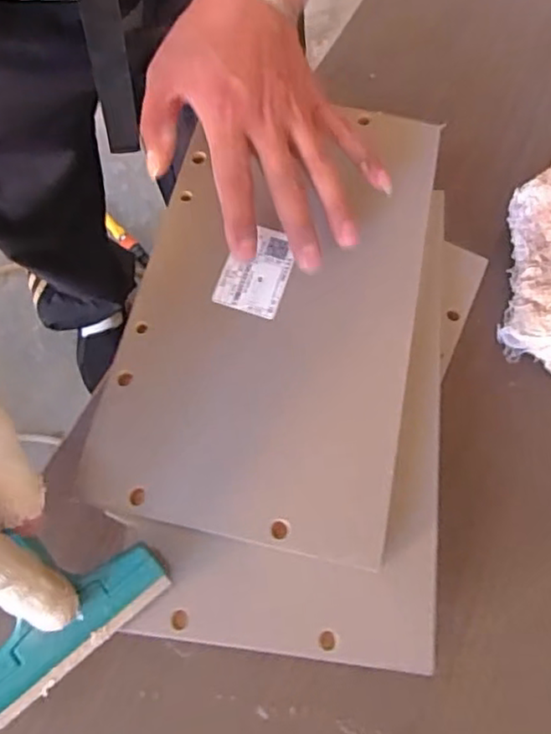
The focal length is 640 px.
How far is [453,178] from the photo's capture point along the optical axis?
1.590ft

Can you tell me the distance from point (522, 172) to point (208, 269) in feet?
0.898

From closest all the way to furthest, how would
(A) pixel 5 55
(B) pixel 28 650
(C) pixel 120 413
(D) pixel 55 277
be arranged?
(B) pixel 28 650
(C) pixel 120 413
(A) pixel 5 55
(D) pixel 55 277

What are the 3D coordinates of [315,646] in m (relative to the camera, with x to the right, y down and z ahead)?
(0.021, 0.143, 0.359)

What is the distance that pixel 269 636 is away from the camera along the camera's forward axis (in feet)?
1.182

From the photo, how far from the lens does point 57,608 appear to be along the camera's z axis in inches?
12.62

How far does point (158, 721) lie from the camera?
37.6 centimetres

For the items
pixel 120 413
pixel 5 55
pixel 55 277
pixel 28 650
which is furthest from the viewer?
pixel 55 277

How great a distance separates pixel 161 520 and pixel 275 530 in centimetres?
6.1

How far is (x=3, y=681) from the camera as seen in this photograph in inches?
13.14

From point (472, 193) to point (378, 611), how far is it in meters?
0.304

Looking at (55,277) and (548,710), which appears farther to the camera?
(55,277)

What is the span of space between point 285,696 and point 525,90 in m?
0.480

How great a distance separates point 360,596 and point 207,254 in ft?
0.713

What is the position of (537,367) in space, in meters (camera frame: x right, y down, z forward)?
(0.178, -0.002, 0.438)

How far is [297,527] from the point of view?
357mm

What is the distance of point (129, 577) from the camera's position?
345 millimetres

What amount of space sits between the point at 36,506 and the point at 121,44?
388mm

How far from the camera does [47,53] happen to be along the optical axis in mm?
517

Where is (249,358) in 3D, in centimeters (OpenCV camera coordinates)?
(-1.5, -0.7, 38.6)

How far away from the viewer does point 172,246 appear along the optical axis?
0.408m

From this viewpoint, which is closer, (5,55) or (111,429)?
(111,429)

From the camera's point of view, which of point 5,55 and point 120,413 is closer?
point 120,413
